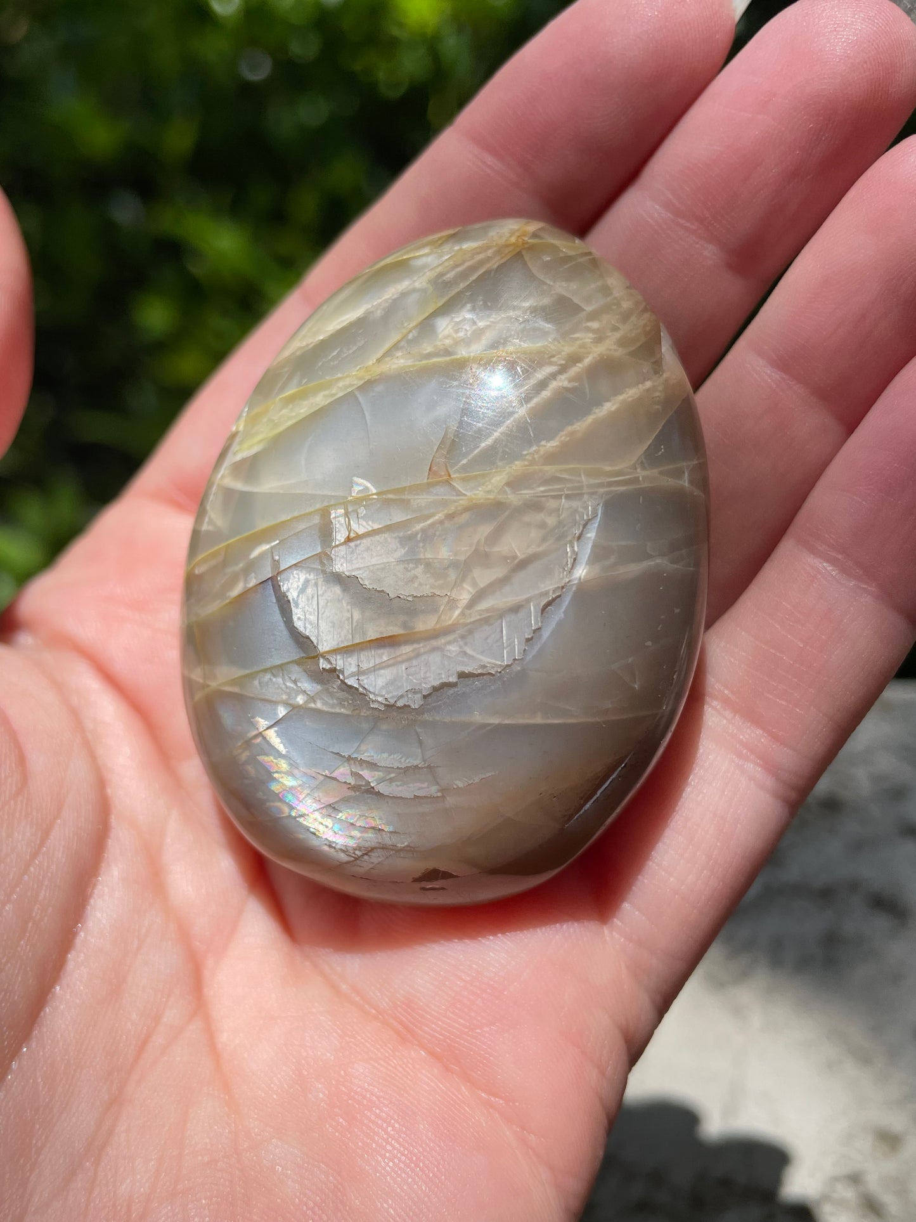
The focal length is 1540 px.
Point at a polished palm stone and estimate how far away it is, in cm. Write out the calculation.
Position in the image: (449, 573)
Edges: (366, 891), (541, 226)
Size in the image = √((541 − 366)² + (891 − 226)²) = 688 px
True size ≈ 7.1 cm
Distance = focal length × true size / size in the image = 1540 × 7.1 / 688 = 15.9 cm
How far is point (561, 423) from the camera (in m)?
0.159
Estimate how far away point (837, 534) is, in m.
0.175
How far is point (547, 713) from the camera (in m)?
0.156
